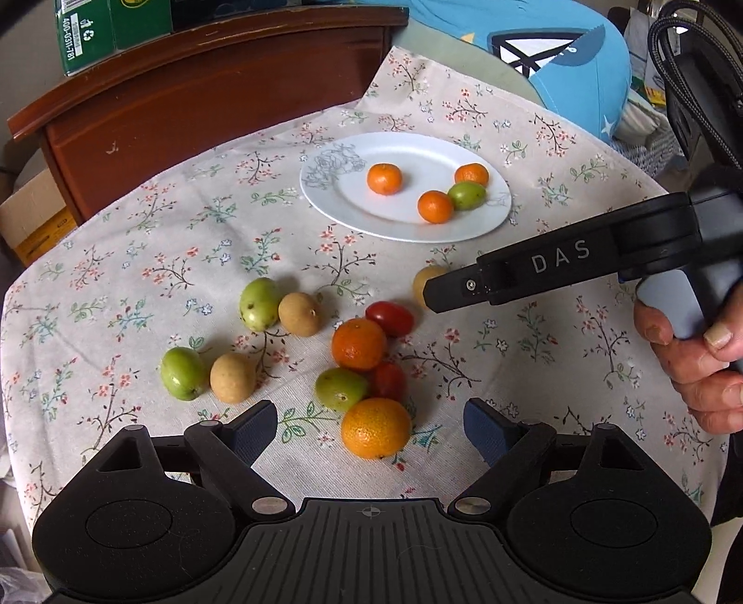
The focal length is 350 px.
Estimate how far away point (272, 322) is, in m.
0.214
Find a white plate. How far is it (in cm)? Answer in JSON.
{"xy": [334, 174], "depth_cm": 32.2}
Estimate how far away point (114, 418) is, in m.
0.175
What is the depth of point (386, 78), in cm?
38.4
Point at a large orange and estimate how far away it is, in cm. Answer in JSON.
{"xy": [375, 429], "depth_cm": 16.0}
